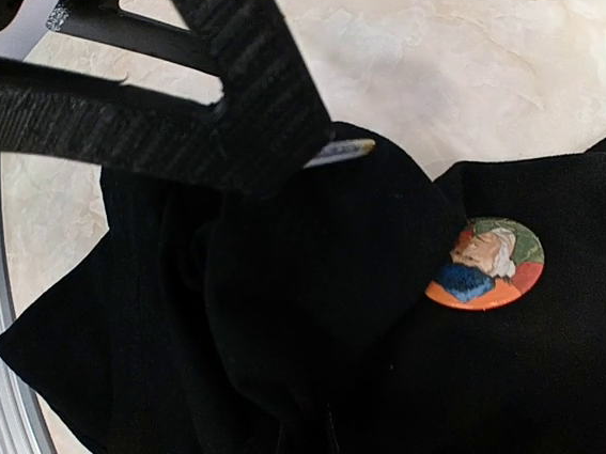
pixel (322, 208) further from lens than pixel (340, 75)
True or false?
False.

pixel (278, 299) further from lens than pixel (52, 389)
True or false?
False.

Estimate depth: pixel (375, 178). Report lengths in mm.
Approx. 103mm.

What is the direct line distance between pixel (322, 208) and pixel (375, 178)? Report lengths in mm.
Approx. 19mm.

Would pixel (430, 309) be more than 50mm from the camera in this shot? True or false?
True.

